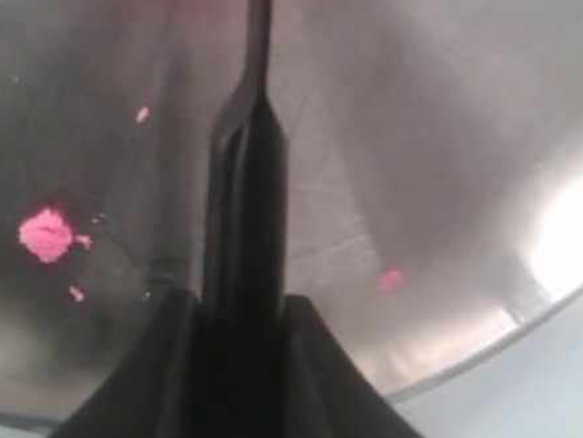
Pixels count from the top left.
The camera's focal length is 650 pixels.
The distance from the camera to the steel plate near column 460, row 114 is 156 millimeters.
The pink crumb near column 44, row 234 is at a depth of 132 millimeters.
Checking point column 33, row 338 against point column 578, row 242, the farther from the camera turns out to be point column 578, row 242.
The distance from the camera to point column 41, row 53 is 125 millimeters.
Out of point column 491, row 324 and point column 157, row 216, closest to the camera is point column 157, row 216.
